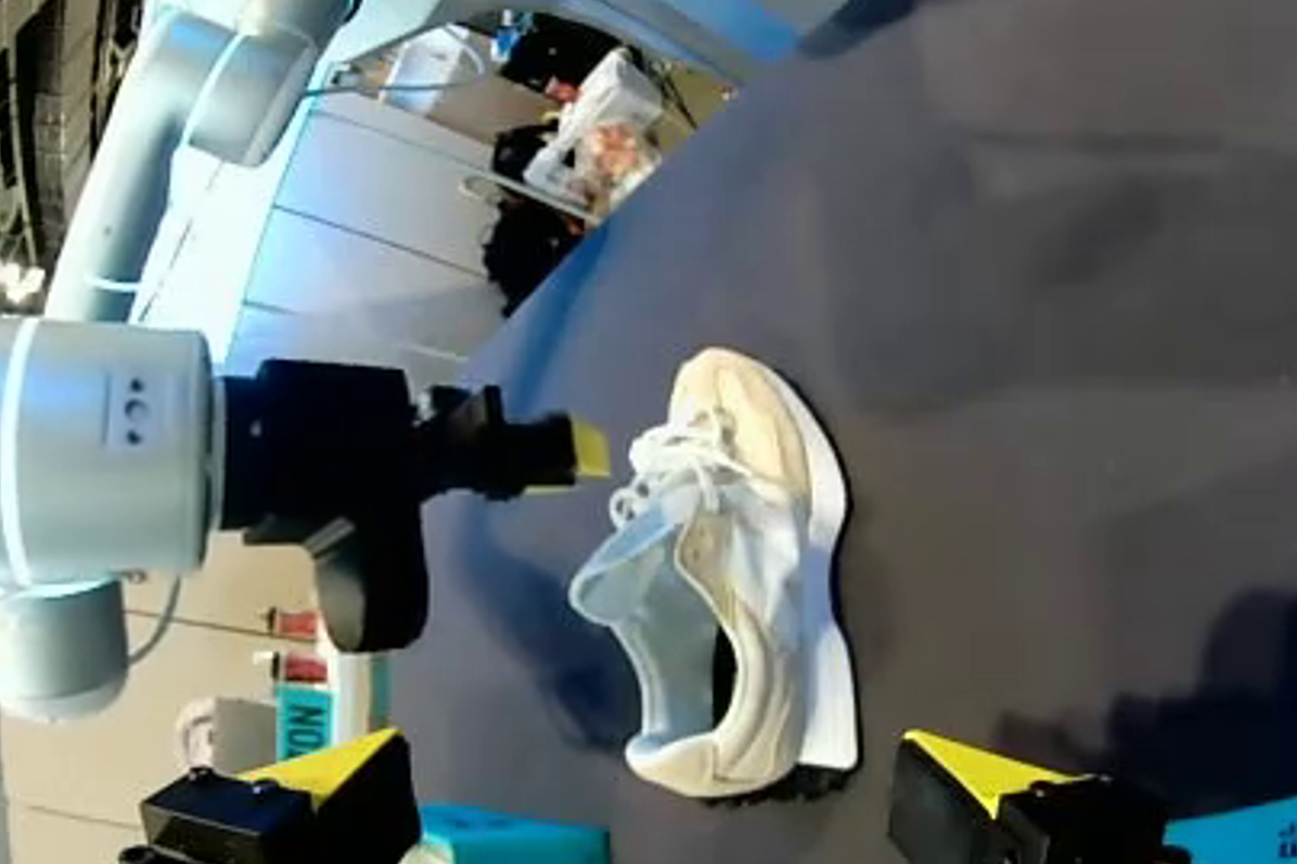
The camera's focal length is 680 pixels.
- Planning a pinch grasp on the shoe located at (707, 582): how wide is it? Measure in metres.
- ~0.145 metres
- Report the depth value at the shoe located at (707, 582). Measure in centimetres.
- ~33.6 centimetres
